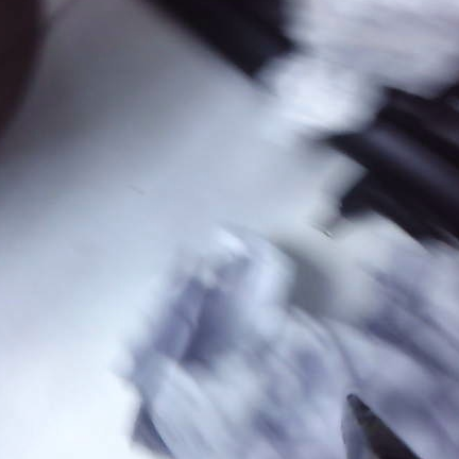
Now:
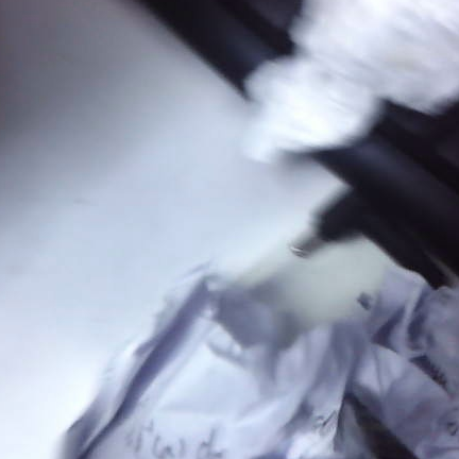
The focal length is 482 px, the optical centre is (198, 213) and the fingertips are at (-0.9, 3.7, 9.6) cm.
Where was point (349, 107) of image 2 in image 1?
[352, 95]
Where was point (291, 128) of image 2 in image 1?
[304, 115]
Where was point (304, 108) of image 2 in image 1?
[314, 98]
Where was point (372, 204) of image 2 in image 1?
[383, 183]
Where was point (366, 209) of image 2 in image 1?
[378, 188]
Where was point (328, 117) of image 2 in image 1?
[337, 105]
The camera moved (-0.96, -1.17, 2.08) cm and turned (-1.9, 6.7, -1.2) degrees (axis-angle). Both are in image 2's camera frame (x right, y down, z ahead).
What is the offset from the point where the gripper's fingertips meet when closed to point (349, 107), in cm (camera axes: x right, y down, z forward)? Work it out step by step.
Same point in image 1: (352, 95)
Lens distortion: small
With the camera's turn undone = (352, 95) rotated by (1.9, -6.7, 1.2) degrees = (295, 84)
Disparity in x = 295 − 349 = -54 px
Pixels from centre = 295 − 198 = 97 px
Depth = (focal length × move right − pixels from centre × move ahead) / disparity = (482 × (-0.96) − 97 × 2.08) / (-54) = (-462.72 − 201.76) / (-54) = -664.48 / (-54) = 12.3 cm
Right of the camera = (x − centre x) × depth / focal length = (349 − 198) × 12.3 / 482 = 3.9 cm
Down from the camera = (y − centre y) × depth / focal length = (107 − 213) × 12.3 / 482 = -2.7 cm
From the fingertips = (right, down, depth) − fingertips = (3.9, -2.7, 12.3) − (-0.9, 3.7, 9.6) = (4.8, -6.4, 2.7) cm
Between the fingers? no
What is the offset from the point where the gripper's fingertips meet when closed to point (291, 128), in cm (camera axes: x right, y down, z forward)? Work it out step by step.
Same point in image 1: (304, 115)
Lens distortion: small
With the camera's turn undone = (304, 115) rotated by (1.9, -6.7, 1.2) degrees = (249, 102)
Disparity in x = 249 − 291 = -42 px
Pixels from centre = 249 − 198 = 51 px
Depth = (focal length × move right − pixels from centre × move ahead) / disparity = (482 × (-0.96) − 51 × 2.08) / (-42) = (-462.72 − 106.08) / (-42) = -568.8 / (-42) = 13.5 cm
Right of the camera = (x − centre x) × depth / focal length = (291 − 198) × 13.5 / 482 = 2.6 cm
Down from the camera = (y − centre y) × depth / focal length = (128 − 213) × 13.5 / 482 = -2.4 cm
From the fingertips = (right, down, depth) − fingertips = (2.6, -2.4, 13.5) − (-0.9, 3.7, 9.6) = (3.5, -6.1, 3.9) cm
Between the fingers? no
